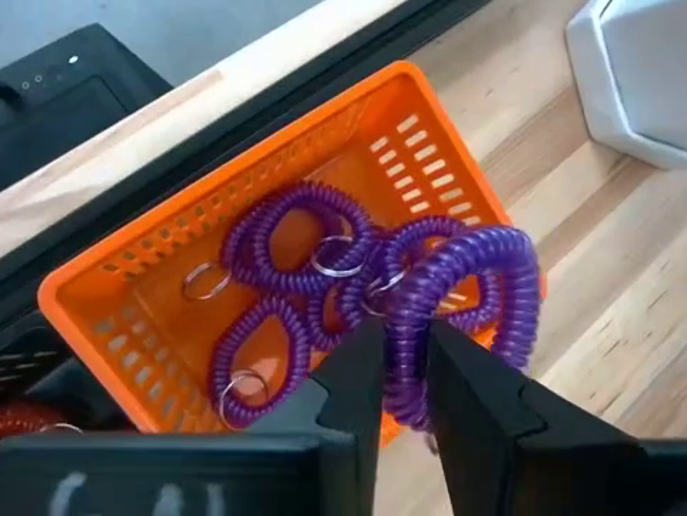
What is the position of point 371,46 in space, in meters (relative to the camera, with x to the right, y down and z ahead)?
(0.013, -0.098, 0.215)

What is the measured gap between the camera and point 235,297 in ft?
0.68

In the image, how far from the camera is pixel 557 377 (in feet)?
0.84

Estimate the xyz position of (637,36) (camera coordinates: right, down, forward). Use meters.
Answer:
(0.149, -0.112, 0.226)

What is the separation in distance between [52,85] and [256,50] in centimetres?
39.7

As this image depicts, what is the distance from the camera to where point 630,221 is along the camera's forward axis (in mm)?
273

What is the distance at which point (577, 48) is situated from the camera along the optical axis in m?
0.26

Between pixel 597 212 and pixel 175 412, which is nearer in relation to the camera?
pixel 175 412

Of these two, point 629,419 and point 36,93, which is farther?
point 36,93

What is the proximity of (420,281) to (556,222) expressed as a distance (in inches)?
7.41

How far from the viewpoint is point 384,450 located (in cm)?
22.5

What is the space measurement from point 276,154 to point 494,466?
132 mm

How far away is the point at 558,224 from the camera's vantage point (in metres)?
0.26

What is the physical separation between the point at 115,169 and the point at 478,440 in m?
0.18

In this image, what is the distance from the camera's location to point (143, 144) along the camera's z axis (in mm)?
201

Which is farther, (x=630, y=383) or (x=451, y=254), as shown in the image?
(x=630, y=383)

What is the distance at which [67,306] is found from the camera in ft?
0.48

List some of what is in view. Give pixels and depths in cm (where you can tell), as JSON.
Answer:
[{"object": "bright orange basket", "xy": [165, 273], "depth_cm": 19.9}, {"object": "purple spring keychain", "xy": [484, 278]}]
